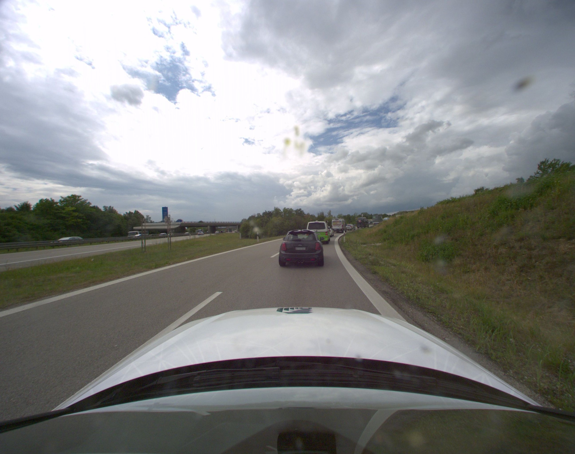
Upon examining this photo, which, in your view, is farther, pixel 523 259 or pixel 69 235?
pixel 69 235

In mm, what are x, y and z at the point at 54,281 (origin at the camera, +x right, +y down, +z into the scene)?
(-7507, 1752, 6806)

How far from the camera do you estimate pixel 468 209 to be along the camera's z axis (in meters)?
12.1

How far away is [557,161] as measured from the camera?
38.5 metres

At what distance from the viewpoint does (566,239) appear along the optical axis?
586 cm

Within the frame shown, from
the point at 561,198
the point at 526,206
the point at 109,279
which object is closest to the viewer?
the point at 109,279

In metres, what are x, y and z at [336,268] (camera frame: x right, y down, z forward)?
(1.62, 1.53, 7.82)

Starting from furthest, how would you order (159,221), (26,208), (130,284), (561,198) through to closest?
1. (26,208)
2. (159,221)
3. (561,198)
4. (130,284)

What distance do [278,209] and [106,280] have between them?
56432mm

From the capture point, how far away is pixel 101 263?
1032 centimetres

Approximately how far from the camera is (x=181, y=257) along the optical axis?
11.6m

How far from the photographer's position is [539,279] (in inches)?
209

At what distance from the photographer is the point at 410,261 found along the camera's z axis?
35.2ft

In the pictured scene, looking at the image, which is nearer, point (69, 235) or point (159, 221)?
point (159, 221)

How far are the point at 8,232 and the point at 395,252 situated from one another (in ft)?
205

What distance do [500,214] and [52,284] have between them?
16.1 metres

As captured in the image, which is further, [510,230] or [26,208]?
[26,208]

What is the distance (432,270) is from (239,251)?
33.9ft

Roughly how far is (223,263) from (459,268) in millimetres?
8914

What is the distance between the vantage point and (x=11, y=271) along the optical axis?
850 centimetres

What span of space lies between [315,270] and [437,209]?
521 inches

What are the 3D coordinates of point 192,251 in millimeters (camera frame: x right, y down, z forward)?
(-6804, 1763, 14854)

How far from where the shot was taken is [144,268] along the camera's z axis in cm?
833
